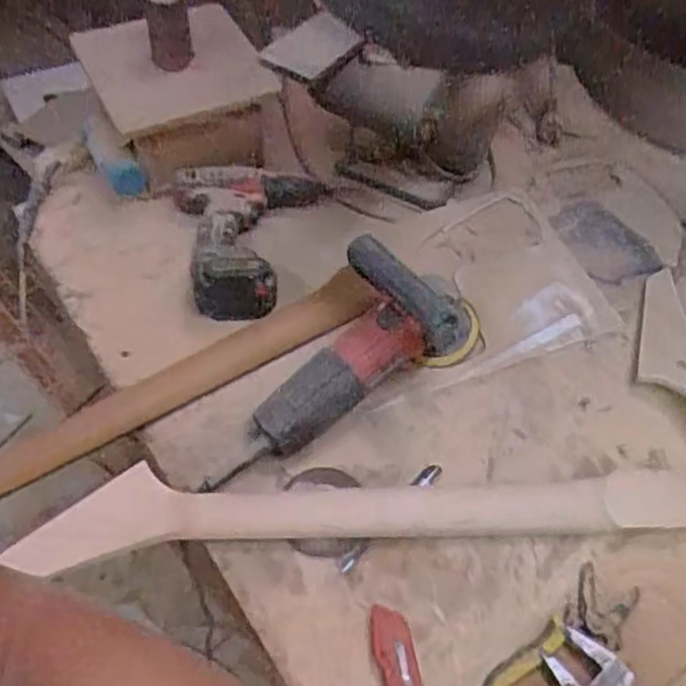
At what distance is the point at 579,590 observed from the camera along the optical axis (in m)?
0.65

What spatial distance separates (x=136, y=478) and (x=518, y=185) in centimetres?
62.6

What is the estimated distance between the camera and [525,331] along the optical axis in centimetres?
82.2

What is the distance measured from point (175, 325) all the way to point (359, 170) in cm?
33.1

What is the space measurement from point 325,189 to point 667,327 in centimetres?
43.5

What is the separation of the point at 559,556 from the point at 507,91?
56.2cm

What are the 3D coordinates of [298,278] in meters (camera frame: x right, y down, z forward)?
(-0.055, -0.078, 0.884)

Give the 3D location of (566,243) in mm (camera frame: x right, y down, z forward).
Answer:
(277, -123, 900)

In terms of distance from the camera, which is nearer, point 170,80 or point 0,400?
point 170,80

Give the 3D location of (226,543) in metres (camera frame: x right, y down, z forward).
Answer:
(-0.108, 0.184, 0.667)

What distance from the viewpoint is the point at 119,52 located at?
2.937 ft

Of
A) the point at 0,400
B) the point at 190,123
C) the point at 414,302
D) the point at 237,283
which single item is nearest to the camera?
the point at 414,302

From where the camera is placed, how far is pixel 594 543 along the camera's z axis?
68.5 cm

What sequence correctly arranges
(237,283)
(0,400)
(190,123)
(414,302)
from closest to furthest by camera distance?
(414,302)
(237,283)
(190,123)
(0,400)

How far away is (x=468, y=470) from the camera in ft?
2.41

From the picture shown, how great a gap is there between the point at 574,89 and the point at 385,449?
556 millimetres

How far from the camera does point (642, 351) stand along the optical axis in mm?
806

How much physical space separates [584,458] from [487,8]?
0.45 meters

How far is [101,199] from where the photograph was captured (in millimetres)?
911

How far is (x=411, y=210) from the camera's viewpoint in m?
0.91

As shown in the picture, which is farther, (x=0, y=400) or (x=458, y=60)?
(x=0, y=400)

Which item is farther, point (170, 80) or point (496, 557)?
point (170, 80)

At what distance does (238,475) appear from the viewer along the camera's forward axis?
716 mm
